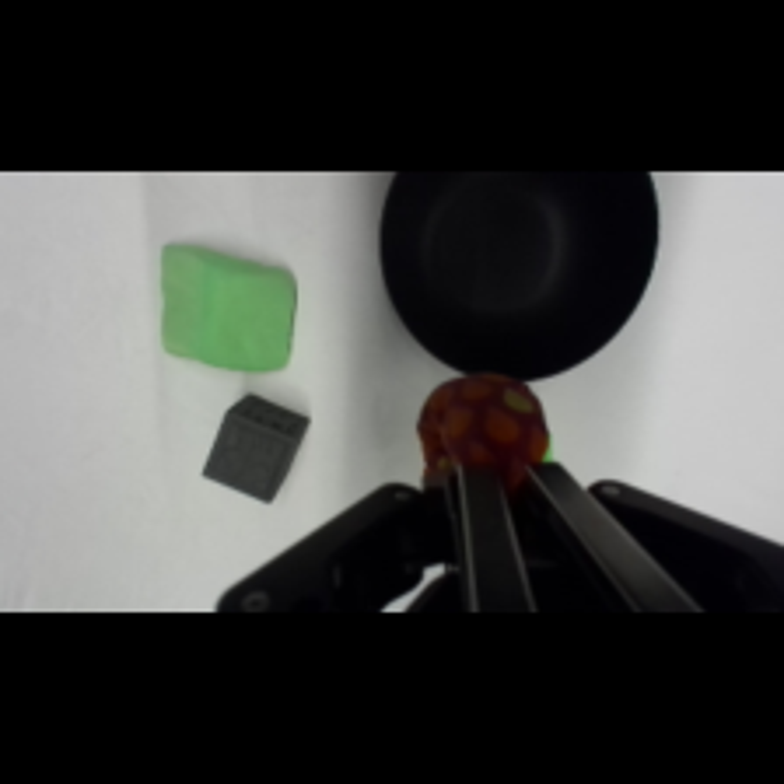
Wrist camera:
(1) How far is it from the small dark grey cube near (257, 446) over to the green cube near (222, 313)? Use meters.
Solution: 0.098 metres.
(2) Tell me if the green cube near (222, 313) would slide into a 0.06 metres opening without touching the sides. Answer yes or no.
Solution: No.
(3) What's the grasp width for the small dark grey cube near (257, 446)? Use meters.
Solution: 0.056 metres.
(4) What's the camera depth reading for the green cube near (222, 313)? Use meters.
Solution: 0.296 metres.
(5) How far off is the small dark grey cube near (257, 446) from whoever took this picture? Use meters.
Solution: 0.312 metres.
